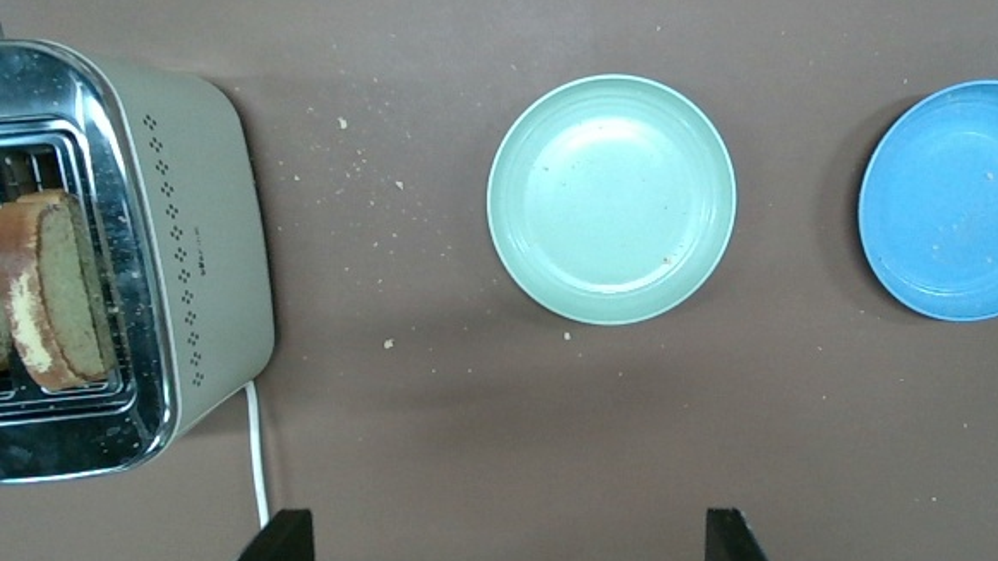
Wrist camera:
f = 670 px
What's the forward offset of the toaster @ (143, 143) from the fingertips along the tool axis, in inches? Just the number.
8.7
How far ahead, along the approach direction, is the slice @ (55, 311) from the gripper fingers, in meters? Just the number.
0.173
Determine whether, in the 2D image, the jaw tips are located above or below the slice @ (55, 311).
below
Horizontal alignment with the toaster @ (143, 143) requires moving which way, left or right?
left
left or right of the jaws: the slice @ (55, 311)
left
